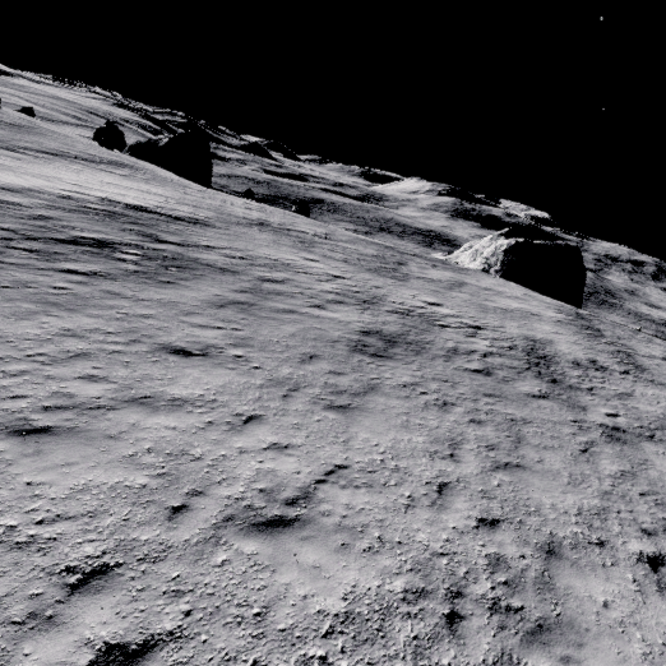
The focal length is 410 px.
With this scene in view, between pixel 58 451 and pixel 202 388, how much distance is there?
3.08 meters

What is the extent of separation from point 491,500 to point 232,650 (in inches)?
216

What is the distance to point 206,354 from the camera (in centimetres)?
1081

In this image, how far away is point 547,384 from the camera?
1518cm

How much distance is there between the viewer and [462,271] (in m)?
36.8

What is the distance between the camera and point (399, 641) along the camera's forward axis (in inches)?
185

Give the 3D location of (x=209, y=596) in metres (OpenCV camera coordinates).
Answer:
(-1.47, 3.18, 4.79)

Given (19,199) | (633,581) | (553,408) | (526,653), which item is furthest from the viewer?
(19,199)

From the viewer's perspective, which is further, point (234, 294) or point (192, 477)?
point (234, 294)

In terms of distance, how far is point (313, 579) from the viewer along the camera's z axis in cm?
527

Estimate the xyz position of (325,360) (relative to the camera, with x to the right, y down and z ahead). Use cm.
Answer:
(-18, 86, 1230)

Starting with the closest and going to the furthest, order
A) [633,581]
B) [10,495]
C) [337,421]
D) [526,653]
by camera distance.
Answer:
[526,653] → [10,495] → [633,581] → [337,421]

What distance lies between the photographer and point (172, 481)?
6414 mm

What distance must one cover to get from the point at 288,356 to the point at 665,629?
31.9ft

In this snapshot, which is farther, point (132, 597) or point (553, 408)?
point (553, 408)

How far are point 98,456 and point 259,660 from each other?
13.3ft

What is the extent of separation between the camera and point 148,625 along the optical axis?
171 inches

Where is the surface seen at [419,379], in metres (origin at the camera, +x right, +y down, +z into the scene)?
(2.74, 1.50, 12.68)

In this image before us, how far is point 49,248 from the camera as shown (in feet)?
50.3

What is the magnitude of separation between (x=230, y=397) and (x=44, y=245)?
36.4ft

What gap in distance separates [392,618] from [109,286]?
12591mm

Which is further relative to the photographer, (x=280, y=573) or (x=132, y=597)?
(x=280, y=573)

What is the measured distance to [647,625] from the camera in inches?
223
